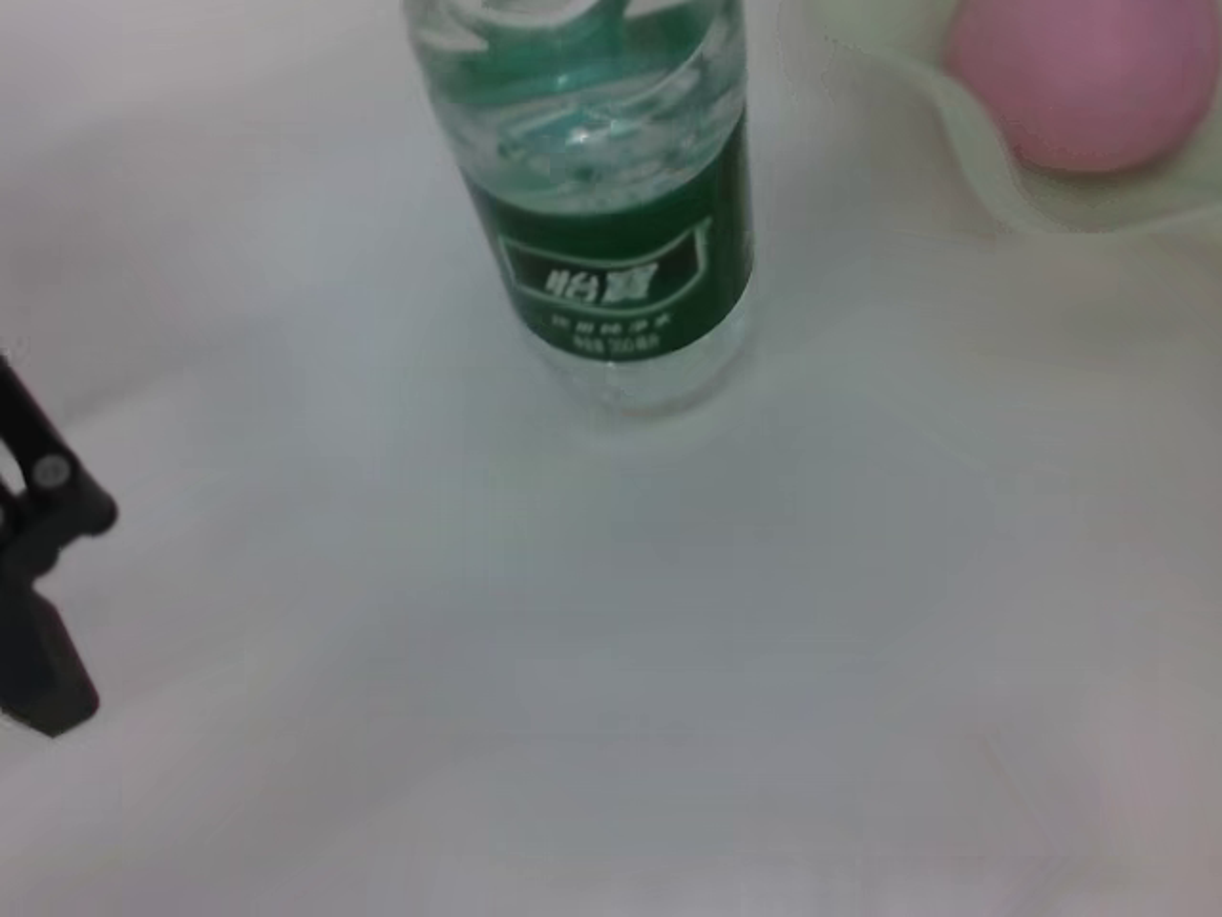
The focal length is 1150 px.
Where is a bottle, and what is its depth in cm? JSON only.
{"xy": [592, 115], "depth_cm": 19.7}
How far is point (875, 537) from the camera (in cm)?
26.3
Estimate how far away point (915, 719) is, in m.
0.243
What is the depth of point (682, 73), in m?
0.197
